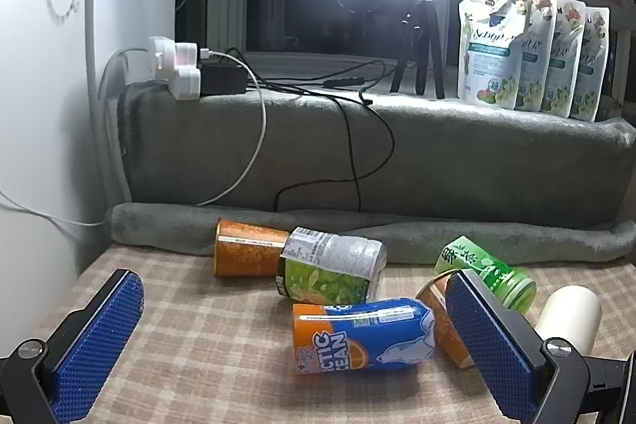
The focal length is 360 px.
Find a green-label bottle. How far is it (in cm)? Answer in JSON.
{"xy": [332, 273], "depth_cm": 32.9}
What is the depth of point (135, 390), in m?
0.246
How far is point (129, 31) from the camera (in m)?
0.533
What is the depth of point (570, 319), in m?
0.235
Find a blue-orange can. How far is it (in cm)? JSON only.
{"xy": [361, 338], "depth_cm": 26.5}
